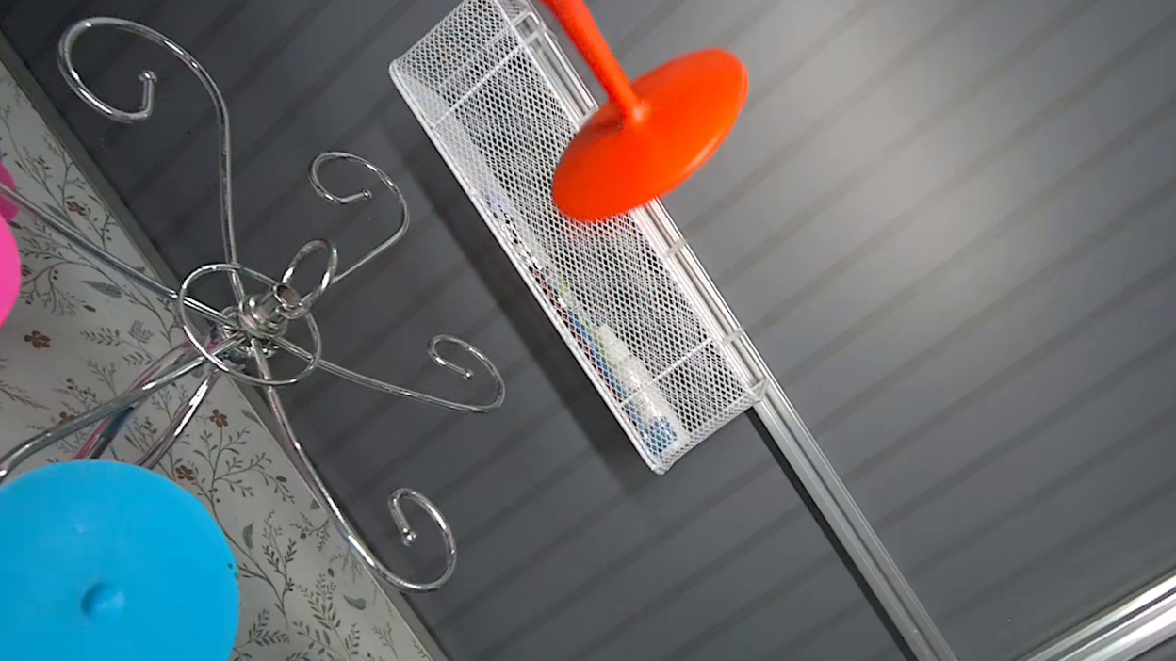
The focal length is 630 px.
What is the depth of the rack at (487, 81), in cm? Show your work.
Real size ≈ 38.3 cm
Opposite edges: (445, 17), (716, 430)
Size in pixels = √((716 - 445)² + (430 - 17)²) = 494 px
Distance = focal length · real size / size in pixels = 630 · 38.3 / 494 = 48.8 cm
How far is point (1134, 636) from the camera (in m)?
0.600
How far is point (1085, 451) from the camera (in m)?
0.609
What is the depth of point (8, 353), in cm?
49.8
